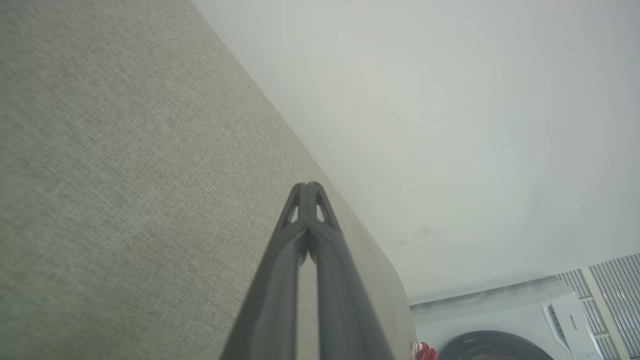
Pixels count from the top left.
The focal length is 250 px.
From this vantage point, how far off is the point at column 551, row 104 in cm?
about 57.8 cm

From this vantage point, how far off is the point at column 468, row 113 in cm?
about 60.8 cm

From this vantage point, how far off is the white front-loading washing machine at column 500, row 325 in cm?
about 99.4 cm

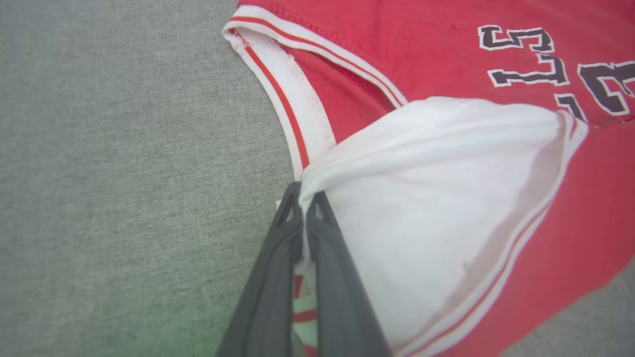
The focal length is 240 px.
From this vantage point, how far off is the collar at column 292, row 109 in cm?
about 12.8 cm

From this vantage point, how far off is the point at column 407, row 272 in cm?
about 9.8 cm

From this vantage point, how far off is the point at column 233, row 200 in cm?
about 10.9 cm

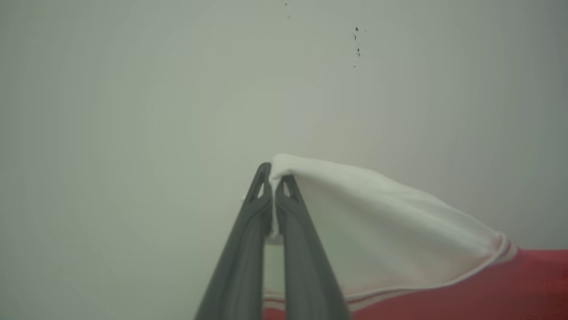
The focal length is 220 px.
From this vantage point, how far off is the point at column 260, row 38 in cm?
about 37.7 cm

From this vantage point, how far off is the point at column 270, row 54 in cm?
about 38.0 cm

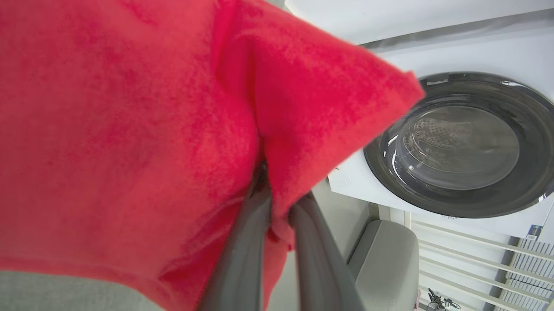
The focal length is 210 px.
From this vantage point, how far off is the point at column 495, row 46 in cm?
about 38.1 cm

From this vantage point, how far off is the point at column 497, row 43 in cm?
about 37.9 cm

